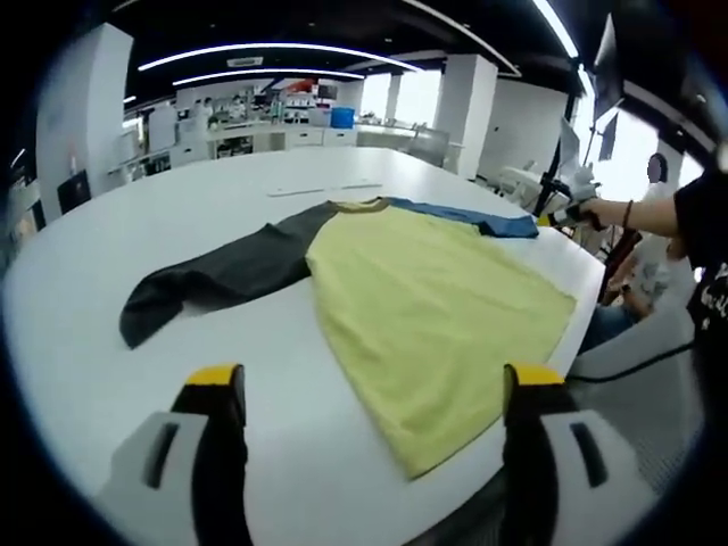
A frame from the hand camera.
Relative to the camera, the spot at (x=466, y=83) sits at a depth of 286.8 centimetres.
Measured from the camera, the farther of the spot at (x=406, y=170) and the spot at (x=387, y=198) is the spot at (x=406, y=170).
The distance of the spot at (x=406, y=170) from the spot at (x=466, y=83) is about 371.4 centimetres.
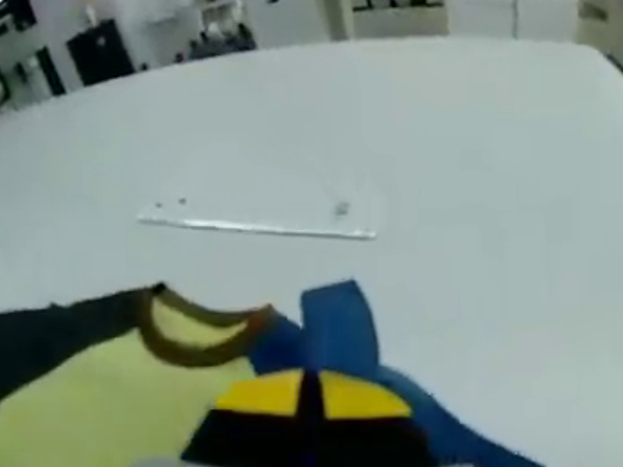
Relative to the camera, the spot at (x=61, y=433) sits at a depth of 22.8 centimetres.
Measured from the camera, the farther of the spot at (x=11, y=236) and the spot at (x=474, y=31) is the spot at (x=474, y=31).
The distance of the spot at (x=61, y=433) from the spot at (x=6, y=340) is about 17.9 centimetres.
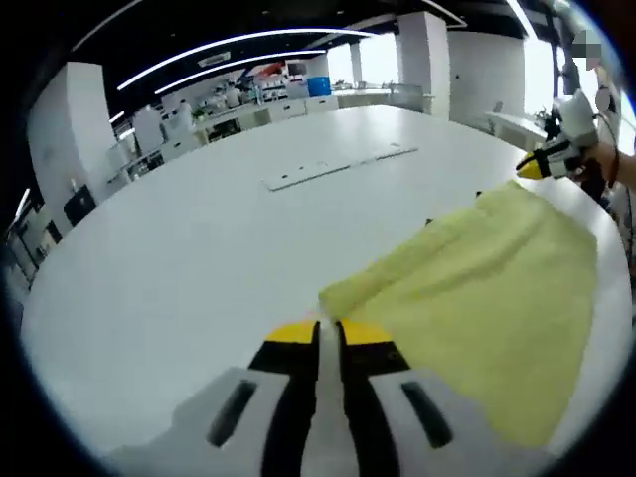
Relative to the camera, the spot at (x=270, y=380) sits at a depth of 6.2 centimetres.
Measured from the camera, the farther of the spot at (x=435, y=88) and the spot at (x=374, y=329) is the spot at (x=435, y=88).
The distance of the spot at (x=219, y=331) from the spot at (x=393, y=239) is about 16.5 centimetres.
